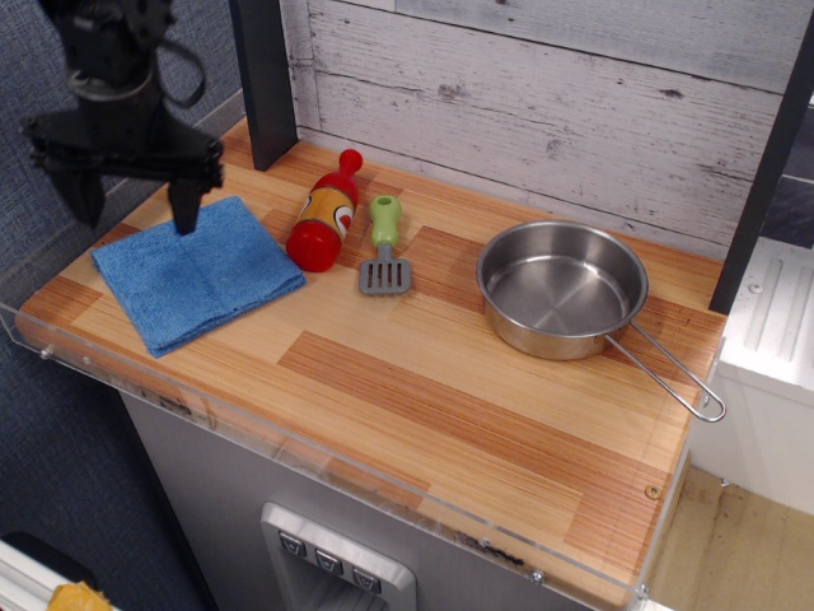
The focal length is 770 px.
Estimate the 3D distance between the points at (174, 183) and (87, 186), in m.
0.06
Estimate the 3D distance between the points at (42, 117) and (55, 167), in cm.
2.6
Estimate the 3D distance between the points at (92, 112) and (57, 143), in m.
0.04
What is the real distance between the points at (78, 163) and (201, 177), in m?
0.07
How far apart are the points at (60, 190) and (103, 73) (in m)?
0.09
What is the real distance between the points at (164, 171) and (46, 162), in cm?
6.0
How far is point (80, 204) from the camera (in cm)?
43.1
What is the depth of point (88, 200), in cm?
43.8
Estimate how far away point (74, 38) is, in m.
0.34
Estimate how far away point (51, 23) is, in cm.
34.7
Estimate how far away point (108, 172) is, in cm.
42.2
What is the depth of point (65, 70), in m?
0.36
